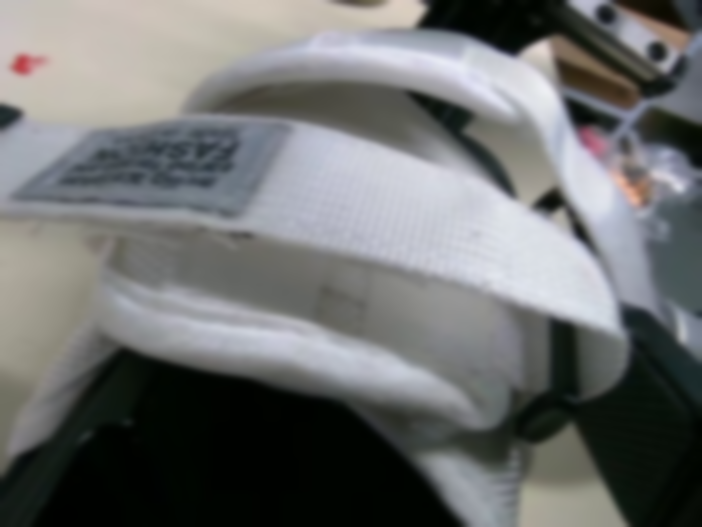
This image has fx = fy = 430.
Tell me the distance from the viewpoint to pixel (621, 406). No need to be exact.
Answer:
Around 7 cm.
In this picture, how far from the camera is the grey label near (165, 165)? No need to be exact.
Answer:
Around 6 cm.
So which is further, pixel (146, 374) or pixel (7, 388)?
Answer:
Pixel (7, 388).
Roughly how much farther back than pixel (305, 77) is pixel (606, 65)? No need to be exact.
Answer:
Around 6 cm.
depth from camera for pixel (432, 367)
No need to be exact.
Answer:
Around 6 cm.
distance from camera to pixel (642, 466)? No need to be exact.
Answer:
Around 6 cm.
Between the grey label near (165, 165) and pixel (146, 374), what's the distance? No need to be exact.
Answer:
Around 3 cm.
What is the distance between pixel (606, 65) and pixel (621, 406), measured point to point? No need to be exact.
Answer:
Around 11 cm.
